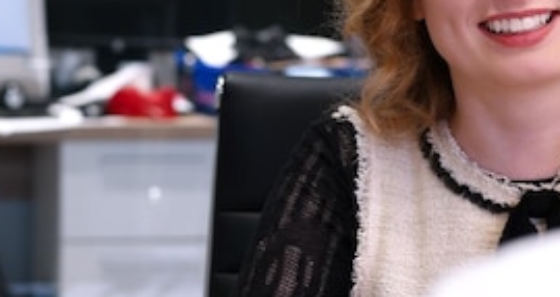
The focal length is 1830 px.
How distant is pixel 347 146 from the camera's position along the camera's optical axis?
187cm

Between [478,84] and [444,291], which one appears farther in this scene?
[478,84]

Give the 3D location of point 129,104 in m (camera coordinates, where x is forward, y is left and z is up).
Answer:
(4.23, 0.35, 0.10)

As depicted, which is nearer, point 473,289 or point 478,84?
point 473,289

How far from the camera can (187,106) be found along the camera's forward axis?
4342 mm

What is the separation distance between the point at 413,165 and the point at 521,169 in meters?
0.11

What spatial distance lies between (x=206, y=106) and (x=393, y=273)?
253 cm

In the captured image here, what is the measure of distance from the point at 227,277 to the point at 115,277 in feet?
7.26

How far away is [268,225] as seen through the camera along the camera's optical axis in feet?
5.99

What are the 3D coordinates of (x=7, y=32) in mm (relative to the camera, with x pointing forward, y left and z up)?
(4311, 646, 275)

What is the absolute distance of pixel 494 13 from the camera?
1796 mm

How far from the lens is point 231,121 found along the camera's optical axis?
2108 millimetres

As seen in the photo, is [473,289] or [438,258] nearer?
[473,289]

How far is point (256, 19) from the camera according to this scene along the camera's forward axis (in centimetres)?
441

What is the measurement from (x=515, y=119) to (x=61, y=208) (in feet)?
8.33

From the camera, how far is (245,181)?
2123 mm

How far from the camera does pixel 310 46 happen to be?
429 centimetres

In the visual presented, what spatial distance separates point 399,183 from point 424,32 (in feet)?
0.60

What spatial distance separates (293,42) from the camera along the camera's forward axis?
4.30 m

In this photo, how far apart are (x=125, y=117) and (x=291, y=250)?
2486 millimetres

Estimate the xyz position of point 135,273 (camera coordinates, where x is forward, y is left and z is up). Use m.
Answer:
(4.35, 0.34, -0.30)
